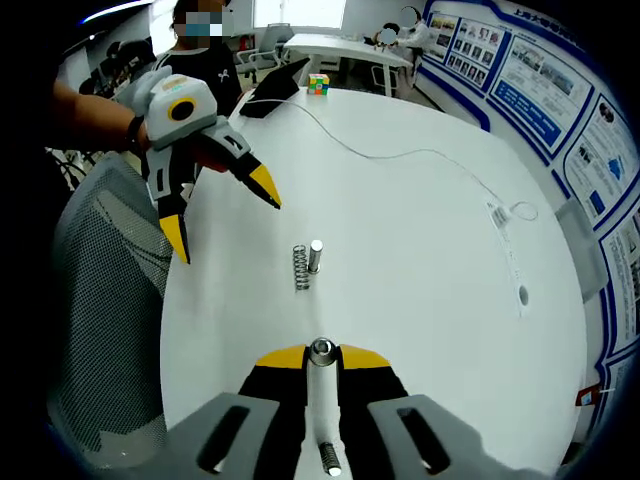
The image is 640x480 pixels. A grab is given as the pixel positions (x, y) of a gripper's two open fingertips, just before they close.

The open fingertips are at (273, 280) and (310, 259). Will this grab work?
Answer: No

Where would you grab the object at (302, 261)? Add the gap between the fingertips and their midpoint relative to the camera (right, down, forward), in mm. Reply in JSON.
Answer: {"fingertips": [[290, 252], [339, 265]], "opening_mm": 53, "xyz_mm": [-10, 13, 224]}

